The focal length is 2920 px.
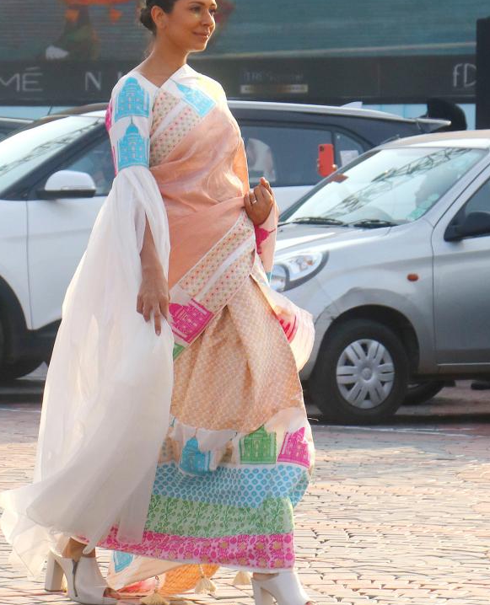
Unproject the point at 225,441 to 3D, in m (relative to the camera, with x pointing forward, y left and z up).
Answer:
(8.17, 0.05, -0.39)

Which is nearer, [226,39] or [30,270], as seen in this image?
[30,270]

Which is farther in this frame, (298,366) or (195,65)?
(195,65)

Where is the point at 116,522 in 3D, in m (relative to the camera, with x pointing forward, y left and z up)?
(8.17, 0.36, -0.61)

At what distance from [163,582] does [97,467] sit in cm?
65

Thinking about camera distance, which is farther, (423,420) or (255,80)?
(255,80)

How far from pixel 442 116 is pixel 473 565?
20778mm

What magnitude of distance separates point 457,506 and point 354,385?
522 cm

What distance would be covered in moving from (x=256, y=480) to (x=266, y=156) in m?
12.2

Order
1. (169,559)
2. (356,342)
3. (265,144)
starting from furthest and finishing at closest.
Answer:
(265,144), (356,342), (169,559)

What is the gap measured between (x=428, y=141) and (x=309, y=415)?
201cm

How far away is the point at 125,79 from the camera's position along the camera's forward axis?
837 centimetres

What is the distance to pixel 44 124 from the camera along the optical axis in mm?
19546

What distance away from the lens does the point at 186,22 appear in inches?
332

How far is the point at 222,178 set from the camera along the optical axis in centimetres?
842

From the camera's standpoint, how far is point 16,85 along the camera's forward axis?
187 feet

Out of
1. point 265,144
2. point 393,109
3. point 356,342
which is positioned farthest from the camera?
point 393,109

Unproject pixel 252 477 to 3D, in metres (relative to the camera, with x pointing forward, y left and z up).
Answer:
(8.09, -0.02, -0.48)

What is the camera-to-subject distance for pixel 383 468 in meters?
13.6

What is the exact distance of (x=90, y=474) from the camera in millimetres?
8106

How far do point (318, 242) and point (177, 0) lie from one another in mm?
8677

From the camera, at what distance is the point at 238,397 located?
8.21 metres

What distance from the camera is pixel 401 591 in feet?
28.4
